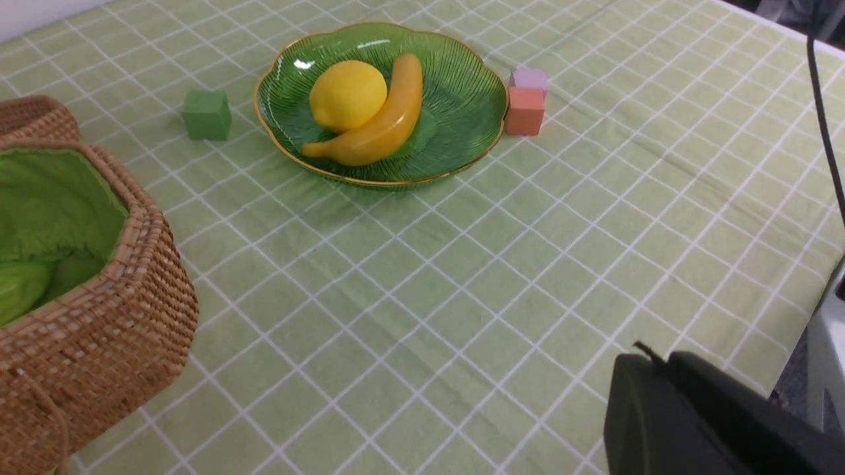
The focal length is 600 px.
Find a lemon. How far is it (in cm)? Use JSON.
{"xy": [347, 97], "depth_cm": 55.7}
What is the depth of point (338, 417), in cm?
44.0
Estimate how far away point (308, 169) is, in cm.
54.6
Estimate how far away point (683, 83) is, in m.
0.75
